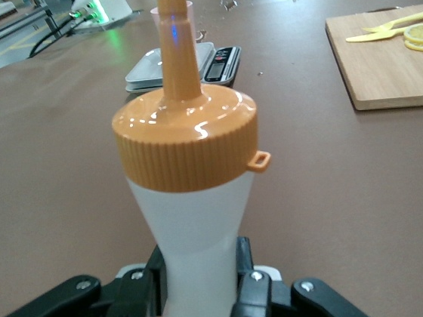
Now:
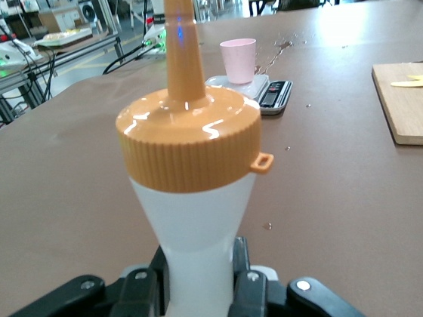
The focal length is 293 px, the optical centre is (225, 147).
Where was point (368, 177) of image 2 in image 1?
[329, 155]
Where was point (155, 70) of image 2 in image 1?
[90, 47]
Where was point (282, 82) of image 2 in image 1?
[229, 49]
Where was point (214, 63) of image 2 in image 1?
[154, 32]
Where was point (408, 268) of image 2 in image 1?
[379, 265]
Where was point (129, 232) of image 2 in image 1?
[58, 261]
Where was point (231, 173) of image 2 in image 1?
moved
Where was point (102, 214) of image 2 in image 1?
[25, 241]
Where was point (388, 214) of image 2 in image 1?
[353, 199]
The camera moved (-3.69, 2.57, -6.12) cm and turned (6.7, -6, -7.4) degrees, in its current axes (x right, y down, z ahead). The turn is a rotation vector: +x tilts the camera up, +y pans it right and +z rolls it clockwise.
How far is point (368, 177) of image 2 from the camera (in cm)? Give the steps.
Match in image 1: (329, 155)
Lens distortion: small
Corrected for the turn = (329, 155) rotated by (-6.7, 6, 7.4) degrees = (362, 207)
Disparity in y = 207 − 177 = 30 px
Pixels from centre = 207 − 147 = 60 px
Depth = (focal length × move down − pixels from centre × move ahead) ÷ disparity = (293 × 2.57 − 60 × (-6.12)) ÷ 30 = (753.01 − (-367.2)) ÷ 30 = 1120.21 ÷ 30 = 37.3 cm
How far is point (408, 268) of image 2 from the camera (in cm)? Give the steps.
Match in image 1: (379, 265)
Lens distortion: small
Corrected for the turn = (379, 265) rotated by (-6.7, 6, 7.4) degrees = (411, 340)
Disparity in y = 340 − 268 = 72 px
Pixels from centre = 340 − 147 = 193 px
Depth = (focal length × move down − pixels from centre × move ahead) ÷ disparity = (293 × 2.57 − 193 × (-6.12)) ÷ 72 = (753.01 − (-1181.16)) ÷ 72 = 1934.17 ÷ 72 = 26.9 cm
